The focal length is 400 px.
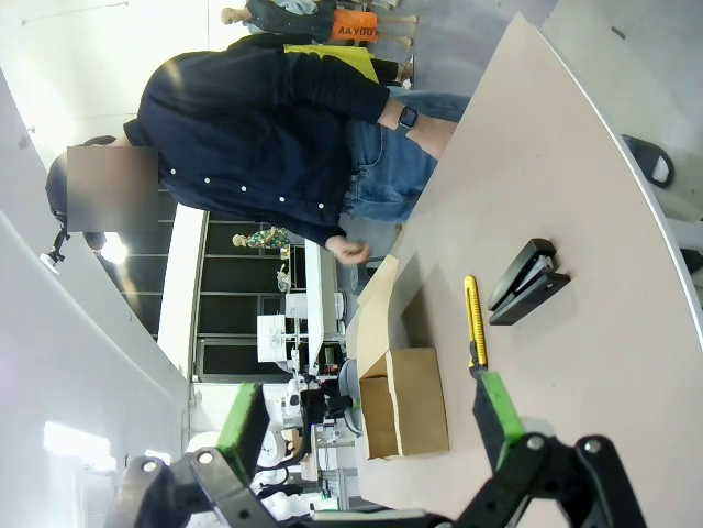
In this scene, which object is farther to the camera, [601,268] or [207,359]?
[207,359]

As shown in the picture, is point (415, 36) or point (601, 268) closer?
point (601, 268)

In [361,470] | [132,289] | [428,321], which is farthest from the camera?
[132,289]

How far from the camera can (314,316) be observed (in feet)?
7.45

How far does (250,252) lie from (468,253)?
634.8 centimetres

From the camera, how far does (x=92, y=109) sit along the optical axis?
3.21 metres

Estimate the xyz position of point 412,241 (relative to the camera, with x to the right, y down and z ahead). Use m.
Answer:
(0.122, -0.064, 0.788)

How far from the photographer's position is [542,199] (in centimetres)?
39.8

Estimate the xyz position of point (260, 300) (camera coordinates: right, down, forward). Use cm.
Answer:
(-150.9, 45.9, 647.4)

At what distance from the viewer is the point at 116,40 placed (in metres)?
2.66

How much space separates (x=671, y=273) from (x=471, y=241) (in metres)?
0.33

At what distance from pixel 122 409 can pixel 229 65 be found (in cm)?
361.7

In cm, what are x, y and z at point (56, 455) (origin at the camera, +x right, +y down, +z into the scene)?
(-197.2, 122.0, 192.1)

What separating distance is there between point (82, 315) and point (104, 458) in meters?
1.23

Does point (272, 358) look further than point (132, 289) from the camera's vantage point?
No

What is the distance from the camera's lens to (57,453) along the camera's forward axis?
1.94 m

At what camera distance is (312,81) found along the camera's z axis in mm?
685

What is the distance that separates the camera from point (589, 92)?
1.040ft

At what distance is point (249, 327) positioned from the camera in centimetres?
634.4

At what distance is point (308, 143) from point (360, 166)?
0.420 feet

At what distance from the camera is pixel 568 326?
0.36m

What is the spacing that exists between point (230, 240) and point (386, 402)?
610.8 cm

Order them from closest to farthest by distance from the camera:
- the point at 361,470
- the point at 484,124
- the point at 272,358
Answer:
the point at 484,124, the point at 361,470, the point at 272,358
